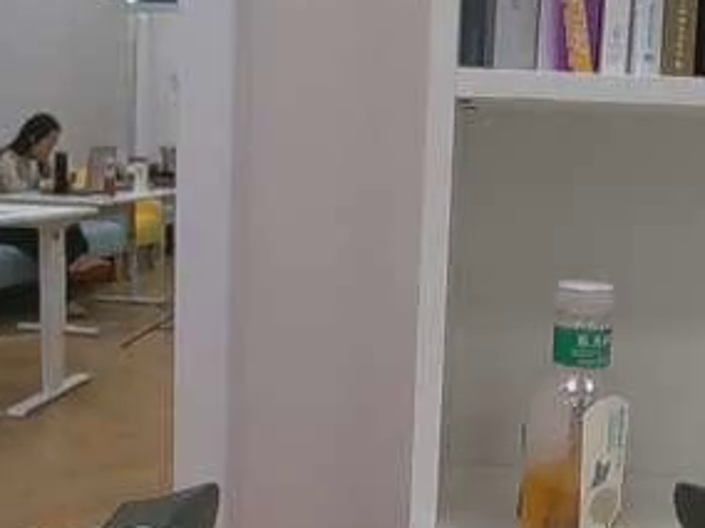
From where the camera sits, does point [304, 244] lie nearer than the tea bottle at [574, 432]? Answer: no
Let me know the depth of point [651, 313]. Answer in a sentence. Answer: Point [651, 313] has a depth from the camera of 87.1 centimetres.
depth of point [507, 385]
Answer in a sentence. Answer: The distance between the camera and point [507, 385] comes out to 89.6 centimetres.
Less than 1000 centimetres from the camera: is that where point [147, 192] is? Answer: yes
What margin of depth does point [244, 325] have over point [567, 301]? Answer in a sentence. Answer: Subtracting the depth of point [567, 301] from that of point [244, 325] gives 26.4 centimetres.
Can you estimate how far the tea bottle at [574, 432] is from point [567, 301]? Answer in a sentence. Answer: The segment joining point [567, 301] and the tea bottle at [574, 432] has a length of 9.1 centimetres.
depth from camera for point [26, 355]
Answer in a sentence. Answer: Point [26, 355] appears at a camera distance of 455.8 centimetres.
